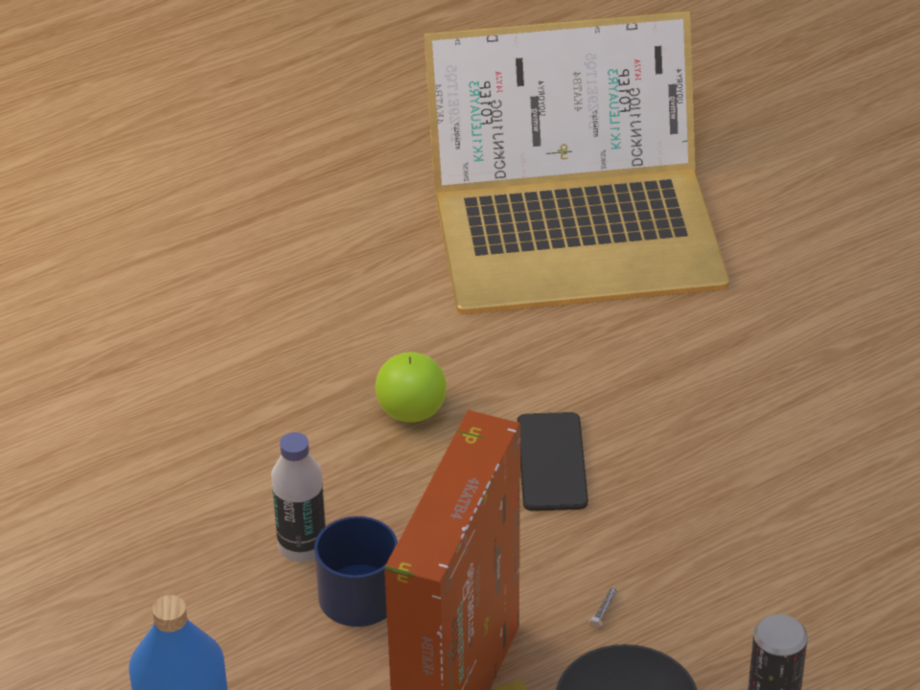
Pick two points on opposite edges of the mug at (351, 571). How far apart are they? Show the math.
Real size ≈ 11.4 cm
Endpoints: (344, 624), (359, 517)
Apparent size = sqrt((359 - 344)^2 + (624 - 517)^2) = 108 px
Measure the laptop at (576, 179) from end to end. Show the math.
Real size ≈ 36.1 cm
Endpoints: (561, 21), (588, 302)
Apparent size = sqrt((588 - 561)^2 + (302 - 21)^2) = 282 px
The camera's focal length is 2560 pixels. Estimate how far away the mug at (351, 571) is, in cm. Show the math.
Depth = focal length * real size / apparent size = 2560 * 11.4 / 108 = 270.2 cm
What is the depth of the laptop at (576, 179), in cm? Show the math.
Depth = focal length * real size / apparent size = 2560 * 36.1 / 282 = 327.7 cm
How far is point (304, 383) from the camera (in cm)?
297.3
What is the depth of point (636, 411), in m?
2.93
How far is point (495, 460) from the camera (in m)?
2.45
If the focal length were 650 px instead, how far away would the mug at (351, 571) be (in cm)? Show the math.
Depth = focal length * real size / apparent size = 650 * 11.4 / 108 = 68.6 cm
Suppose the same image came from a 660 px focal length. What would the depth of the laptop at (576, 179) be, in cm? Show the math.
Depth = focal length * real size / apparent size = 660 * 36.1 / 282 = 84.5 cm
